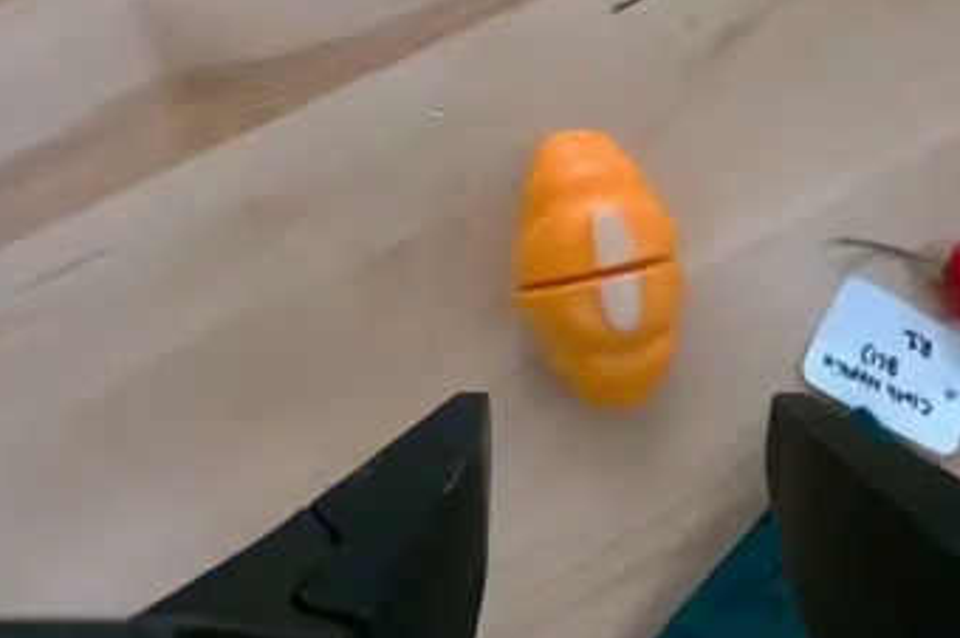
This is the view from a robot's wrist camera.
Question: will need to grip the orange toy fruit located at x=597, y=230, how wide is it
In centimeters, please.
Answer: 4.0 centimeters

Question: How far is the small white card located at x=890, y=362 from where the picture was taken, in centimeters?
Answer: 26.4 centimeters

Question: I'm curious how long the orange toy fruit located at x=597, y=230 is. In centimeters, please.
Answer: 7.0 centimeters

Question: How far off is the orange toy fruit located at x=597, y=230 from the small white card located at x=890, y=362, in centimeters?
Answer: 10.2 centimeters

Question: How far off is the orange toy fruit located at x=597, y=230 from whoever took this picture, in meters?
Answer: 0.223 meters

